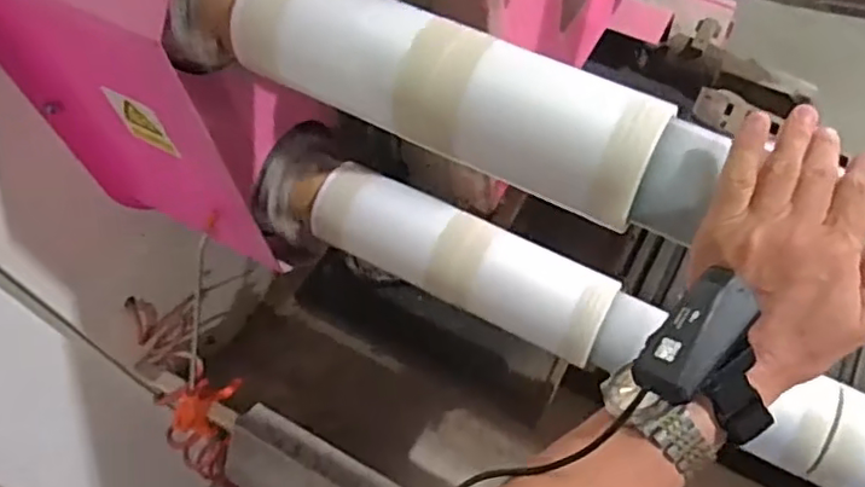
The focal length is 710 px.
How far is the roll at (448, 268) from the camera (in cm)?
73.0
